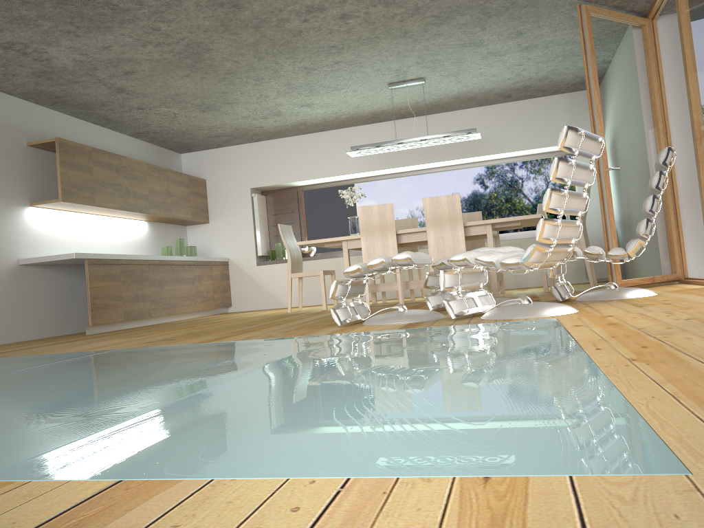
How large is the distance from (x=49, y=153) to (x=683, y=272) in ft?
21.1

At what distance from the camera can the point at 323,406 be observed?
1.39m

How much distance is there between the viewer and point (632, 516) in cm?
65

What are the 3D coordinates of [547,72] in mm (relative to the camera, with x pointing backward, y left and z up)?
(-6944, -2229, 1973)

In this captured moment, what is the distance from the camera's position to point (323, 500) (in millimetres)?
790

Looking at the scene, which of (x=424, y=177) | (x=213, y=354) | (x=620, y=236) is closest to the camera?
(x=213, y=354)

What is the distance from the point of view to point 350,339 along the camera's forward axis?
295cm

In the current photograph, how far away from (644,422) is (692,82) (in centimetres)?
439

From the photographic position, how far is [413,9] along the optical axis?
4995 mm

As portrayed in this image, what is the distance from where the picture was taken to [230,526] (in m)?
0.73

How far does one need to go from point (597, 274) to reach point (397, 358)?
5.89 meters

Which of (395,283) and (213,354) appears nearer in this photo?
(213,354)

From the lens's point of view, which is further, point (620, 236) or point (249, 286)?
point (249, 286)

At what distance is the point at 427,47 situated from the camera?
583 cm

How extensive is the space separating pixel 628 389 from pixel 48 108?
22.3 feet

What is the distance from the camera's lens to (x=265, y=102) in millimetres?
7101

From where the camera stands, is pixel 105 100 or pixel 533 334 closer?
pixel 533 334

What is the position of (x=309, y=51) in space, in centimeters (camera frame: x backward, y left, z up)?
(-568, 39, 181)

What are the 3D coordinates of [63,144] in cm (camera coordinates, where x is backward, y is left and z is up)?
(-621, 294, 103)

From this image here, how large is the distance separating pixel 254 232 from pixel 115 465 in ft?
26.1

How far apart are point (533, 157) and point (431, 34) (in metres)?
3.37

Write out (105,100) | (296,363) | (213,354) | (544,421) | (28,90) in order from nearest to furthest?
(544,421) < (296,363) < (213,354) < (28,90) < (105,100)

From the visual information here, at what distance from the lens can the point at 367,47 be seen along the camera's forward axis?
5712mm
